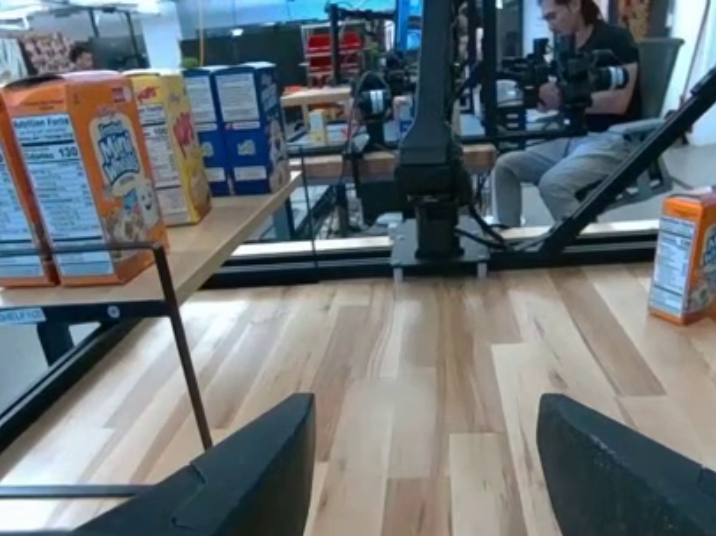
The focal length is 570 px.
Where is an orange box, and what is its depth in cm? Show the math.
Position in the image: (702, 231)
Edge pixels: (689, 323), (708, 189)
Size in the image = √((708 − 689)² + (323 − 189)²) = 135 px
True size ≈ 12.9 cm
Distance = focal length × true size ÷ size in the image = 570 × 12.9 ÷ 135 = 54.5 cm
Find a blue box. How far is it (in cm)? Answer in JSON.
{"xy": [247, 94], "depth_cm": 54.6}
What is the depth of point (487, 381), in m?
0.50
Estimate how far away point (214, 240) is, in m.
0.45
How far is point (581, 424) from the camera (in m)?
0.09
